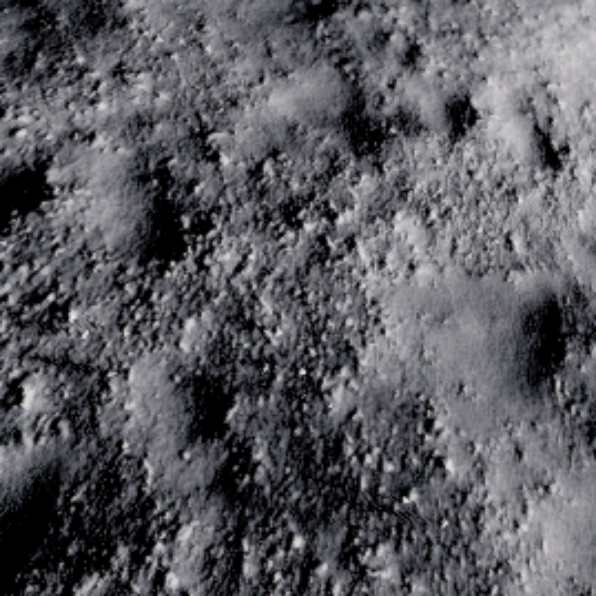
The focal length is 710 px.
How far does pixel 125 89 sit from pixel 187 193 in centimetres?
115

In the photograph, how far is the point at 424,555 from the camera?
435 cm

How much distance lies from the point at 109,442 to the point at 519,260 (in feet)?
12.3

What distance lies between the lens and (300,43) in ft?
22.1

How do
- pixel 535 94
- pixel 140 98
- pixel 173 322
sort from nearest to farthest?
pixel 173 322, pixel 140 98, pixel 535 94

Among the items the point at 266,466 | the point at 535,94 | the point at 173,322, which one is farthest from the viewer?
the point at 535,94

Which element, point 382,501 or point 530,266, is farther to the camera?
point 530,266

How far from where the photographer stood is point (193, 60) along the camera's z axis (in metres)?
6.19

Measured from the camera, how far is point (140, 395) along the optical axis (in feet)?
14.7

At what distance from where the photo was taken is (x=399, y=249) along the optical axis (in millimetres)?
5707

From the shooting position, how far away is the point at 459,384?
513 cm

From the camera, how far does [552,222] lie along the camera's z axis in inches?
259

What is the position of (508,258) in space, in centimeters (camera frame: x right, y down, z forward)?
(186, -36, 612)

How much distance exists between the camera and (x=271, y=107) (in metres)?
6.15

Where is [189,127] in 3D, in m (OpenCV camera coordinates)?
(-0.87, -1.41, 5.76)

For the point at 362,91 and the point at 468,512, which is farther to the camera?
the point at 362,91

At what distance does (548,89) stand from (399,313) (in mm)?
3915

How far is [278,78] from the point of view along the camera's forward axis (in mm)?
6372

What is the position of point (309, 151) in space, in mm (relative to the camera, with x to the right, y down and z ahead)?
(109, -1267, 5986)

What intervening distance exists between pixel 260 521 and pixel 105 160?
2.85m

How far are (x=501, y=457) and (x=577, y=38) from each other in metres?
5.98

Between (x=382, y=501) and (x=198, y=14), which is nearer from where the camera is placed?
(x=382, y=501)

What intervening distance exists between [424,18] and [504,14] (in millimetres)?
1232
